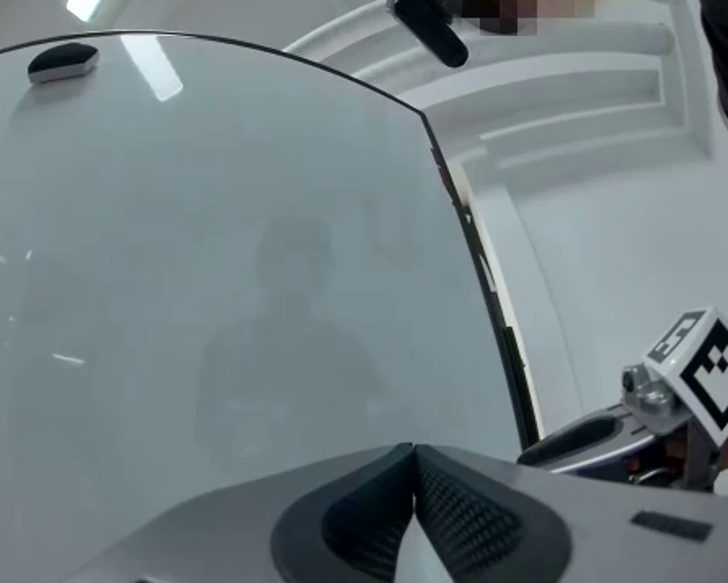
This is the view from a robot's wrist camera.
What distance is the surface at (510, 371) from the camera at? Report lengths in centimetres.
About 31.0 cm from the camera.
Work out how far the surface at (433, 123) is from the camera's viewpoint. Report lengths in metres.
I'd say 0.873 m.
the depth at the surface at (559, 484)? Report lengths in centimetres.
Somewhere near 4.5 cm.
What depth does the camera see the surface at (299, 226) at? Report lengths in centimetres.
Estimated at 26.0 cm.
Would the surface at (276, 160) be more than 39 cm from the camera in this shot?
no
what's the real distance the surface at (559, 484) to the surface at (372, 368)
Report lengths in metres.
0.190 m
